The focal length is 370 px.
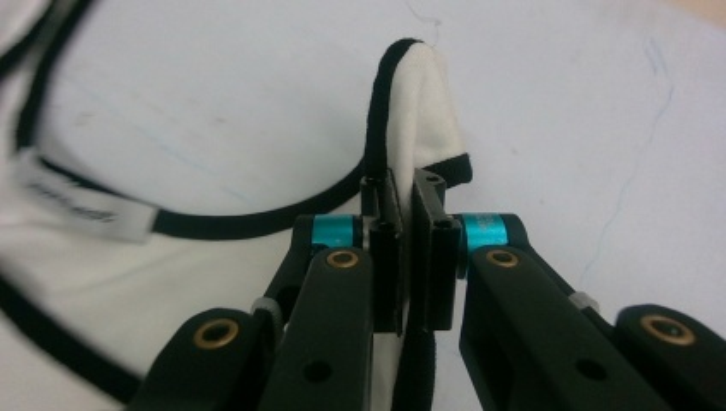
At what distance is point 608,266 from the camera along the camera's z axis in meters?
0.135

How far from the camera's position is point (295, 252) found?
0.285ft

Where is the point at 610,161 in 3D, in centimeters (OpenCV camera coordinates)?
(10.2, -1.8, 15.2)

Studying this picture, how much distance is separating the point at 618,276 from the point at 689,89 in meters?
0.101

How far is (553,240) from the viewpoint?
138 millimetres

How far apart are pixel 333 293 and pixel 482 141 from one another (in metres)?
0.113

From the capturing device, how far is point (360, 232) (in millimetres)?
90

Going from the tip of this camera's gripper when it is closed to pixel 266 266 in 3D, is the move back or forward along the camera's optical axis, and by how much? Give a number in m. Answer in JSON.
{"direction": "forward", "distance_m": 0.020}

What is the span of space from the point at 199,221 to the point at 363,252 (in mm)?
86

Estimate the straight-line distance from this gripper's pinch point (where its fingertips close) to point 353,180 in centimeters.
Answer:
3.9

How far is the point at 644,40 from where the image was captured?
0.178 m

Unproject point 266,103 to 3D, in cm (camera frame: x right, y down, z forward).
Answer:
(-4.1, -4.3, 15.9)

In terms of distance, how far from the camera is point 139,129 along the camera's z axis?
15.3cm

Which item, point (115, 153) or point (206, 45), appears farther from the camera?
point (206, 45)

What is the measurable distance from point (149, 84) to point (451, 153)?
0.435 feet

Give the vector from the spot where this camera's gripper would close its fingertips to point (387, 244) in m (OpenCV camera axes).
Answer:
(-0.003, 0.002, -0.029)

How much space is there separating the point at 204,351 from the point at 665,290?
0.153 m

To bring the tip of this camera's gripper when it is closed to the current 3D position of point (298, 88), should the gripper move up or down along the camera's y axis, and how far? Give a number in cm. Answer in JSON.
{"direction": "up", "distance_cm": 5.8}

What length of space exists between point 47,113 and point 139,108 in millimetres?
38

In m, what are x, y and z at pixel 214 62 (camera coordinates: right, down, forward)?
(-0.067, -0.064, 0.167)

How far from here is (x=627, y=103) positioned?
0.163 meters

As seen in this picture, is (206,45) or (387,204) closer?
(387,204)

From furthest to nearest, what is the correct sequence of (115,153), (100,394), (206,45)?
(206,45) > (115,153) > (100,394)

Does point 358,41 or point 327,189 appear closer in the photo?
point 327,189

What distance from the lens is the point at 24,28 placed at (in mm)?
173

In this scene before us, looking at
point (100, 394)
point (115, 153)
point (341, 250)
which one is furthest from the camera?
point (115, 153)

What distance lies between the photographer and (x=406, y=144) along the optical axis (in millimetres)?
116
